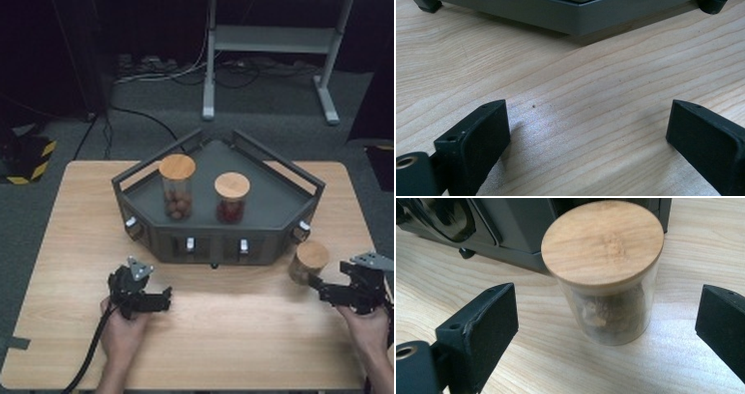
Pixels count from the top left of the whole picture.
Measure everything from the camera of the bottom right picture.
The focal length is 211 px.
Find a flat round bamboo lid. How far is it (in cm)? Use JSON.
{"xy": [603, 241], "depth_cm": 11.3}
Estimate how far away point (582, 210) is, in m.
0.133
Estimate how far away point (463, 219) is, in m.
0.186
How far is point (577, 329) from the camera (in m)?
0.181
